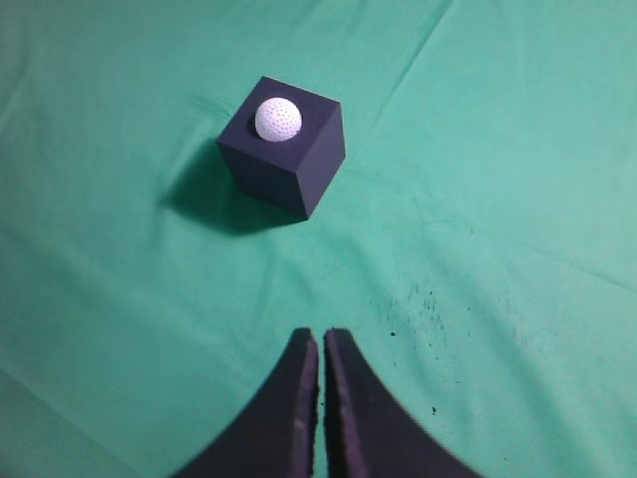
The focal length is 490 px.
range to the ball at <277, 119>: 15.9 in.
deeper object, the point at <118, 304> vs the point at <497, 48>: The point at <497, 48>.
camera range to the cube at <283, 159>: 15.6 in.
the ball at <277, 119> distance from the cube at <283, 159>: 1.4 in.
